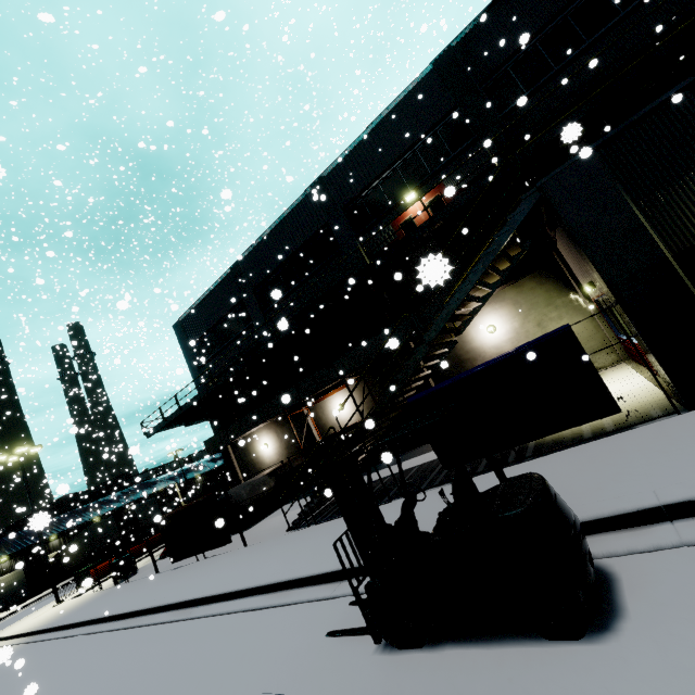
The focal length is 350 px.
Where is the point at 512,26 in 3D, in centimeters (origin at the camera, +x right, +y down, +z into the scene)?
(666, -1299, 1406)

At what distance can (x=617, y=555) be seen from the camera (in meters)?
3.79

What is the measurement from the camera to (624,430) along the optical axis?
266 inches

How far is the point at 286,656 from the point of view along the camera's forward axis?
496cm

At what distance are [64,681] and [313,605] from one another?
7.45 metres

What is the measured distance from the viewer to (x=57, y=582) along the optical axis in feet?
146

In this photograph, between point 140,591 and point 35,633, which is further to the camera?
point 35,633

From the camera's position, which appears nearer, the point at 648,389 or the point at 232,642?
the point at 232,642

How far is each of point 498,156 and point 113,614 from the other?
22.1 meters

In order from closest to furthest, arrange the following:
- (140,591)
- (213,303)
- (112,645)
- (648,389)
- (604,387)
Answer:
(604,387) < (648,389) < (112,645) < (140,591) < (213,303)

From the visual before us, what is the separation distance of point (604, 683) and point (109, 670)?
9892mm

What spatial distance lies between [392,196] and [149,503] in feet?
154

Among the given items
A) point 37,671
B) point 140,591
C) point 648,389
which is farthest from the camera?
point 140,591

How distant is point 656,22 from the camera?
11844mm

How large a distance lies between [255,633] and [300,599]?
0.88 metres

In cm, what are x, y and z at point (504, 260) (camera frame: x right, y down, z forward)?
(422, -235, 934)

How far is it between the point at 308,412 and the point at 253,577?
12.8 metres

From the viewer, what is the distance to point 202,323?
25.8 metres

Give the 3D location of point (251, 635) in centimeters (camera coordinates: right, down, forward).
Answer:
(-168, 504, 607)

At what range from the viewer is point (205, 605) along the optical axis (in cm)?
859

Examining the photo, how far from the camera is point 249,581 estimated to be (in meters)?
7.99

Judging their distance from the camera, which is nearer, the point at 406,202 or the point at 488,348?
the point at 488,348

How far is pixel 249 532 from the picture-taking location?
50.2 ft
